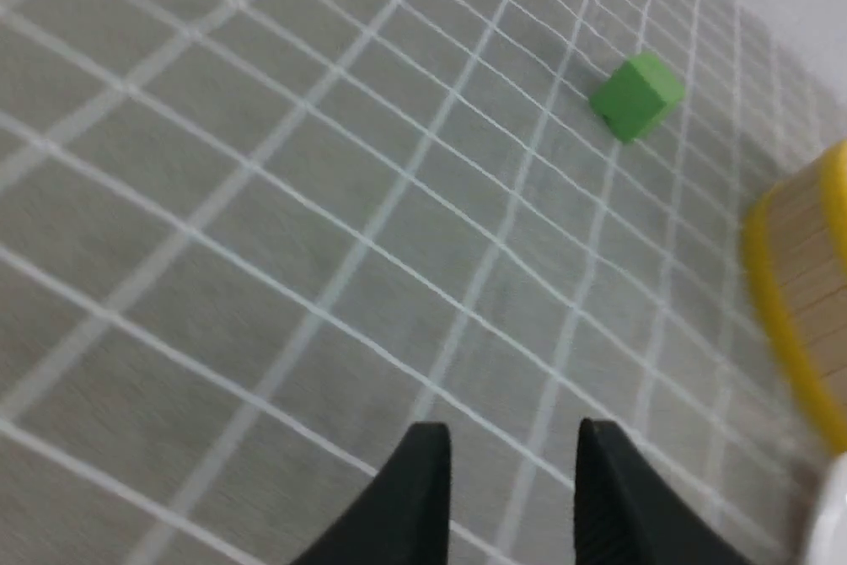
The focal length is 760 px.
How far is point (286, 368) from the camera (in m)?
0.21
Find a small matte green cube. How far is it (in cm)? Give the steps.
Location: (640, 94)
Edge pixels: (608, 125), (666, 67)
Size in the image = √((666 - 608)² + (125 - 67)²) = 82 px
True size ≈ 4.7 cm
Distance = focal length · true size / size in the image = 760 · 4.7 / 82 = 43.6 cm
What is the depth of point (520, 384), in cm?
27.1
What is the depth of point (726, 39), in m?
0.64
